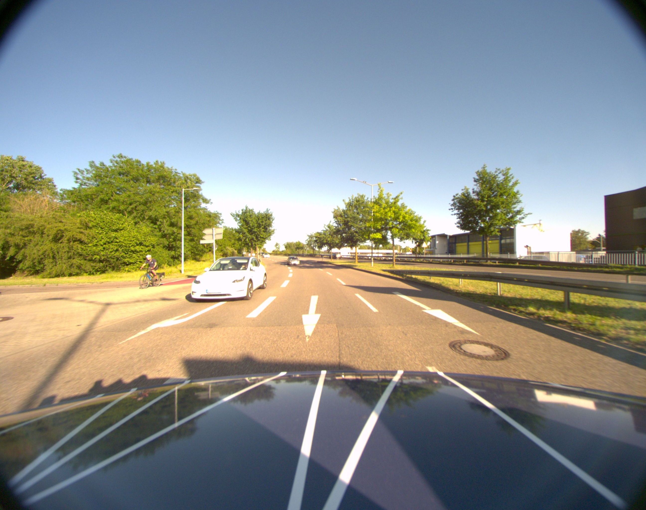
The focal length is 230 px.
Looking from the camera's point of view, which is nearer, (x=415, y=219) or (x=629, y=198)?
(x=415, y=219)

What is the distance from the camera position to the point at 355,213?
28925mm

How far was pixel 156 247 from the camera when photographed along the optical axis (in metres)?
25.4

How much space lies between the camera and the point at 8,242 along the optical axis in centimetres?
1605

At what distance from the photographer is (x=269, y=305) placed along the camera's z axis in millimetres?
7955

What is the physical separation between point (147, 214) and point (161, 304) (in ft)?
75.2

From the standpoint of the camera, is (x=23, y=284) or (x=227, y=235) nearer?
(x=23, y=284)

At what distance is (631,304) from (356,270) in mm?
19102

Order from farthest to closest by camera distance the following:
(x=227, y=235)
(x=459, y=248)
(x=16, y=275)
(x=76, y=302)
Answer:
1. (x=227, y=235)
2. (x=459, y=248)
3. (x=16, y=275)
4. (x=76, y=302)

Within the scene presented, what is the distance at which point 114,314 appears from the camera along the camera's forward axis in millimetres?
6898

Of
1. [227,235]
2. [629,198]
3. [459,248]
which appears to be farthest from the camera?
[227,235]

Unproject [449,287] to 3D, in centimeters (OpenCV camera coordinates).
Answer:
(526, 124, 950)

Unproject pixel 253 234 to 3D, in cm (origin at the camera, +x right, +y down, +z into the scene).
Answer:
(-891, -287, 2862)

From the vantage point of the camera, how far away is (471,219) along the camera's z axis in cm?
2436

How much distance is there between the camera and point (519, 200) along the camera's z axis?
862 inches

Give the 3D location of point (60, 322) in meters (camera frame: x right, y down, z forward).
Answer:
(-7.01, 1.73, 6.02)

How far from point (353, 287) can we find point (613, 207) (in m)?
28.7

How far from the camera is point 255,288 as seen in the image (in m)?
9.32

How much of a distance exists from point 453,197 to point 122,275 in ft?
107

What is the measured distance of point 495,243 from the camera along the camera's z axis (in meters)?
37.9

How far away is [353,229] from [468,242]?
82.7 ft

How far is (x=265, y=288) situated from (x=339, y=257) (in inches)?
1804

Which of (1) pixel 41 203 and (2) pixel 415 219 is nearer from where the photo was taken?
(2) pixel 415 219
